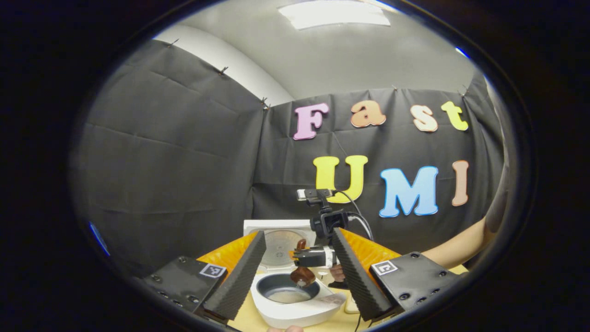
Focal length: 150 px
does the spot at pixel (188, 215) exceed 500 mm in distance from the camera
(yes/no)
Yes.
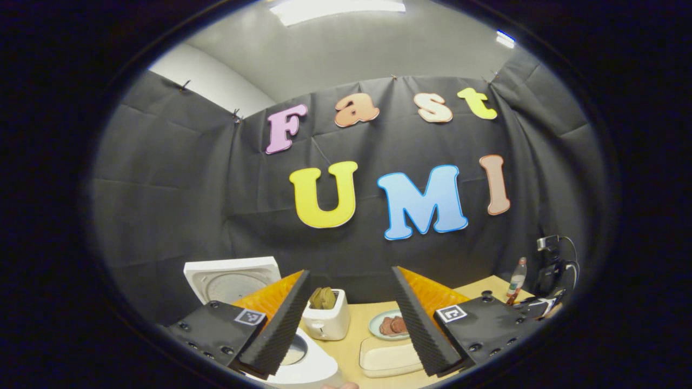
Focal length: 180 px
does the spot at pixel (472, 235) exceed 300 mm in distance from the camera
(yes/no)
Yes.
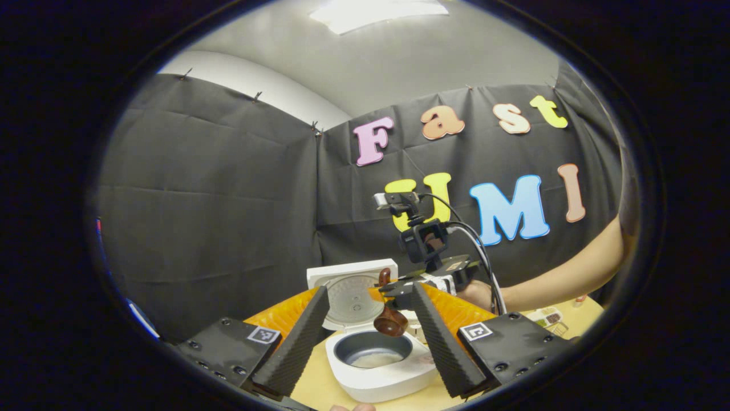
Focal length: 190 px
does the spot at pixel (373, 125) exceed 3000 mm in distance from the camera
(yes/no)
No.
